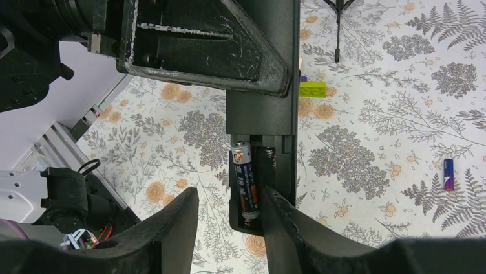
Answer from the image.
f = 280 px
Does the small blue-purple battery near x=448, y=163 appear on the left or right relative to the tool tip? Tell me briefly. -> Right, judging by the image.
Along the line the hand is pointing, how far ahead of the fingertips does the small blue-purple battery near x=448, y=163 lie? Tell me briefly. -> The small blue-purple battery near x=448, y=163: 16 centimetres.
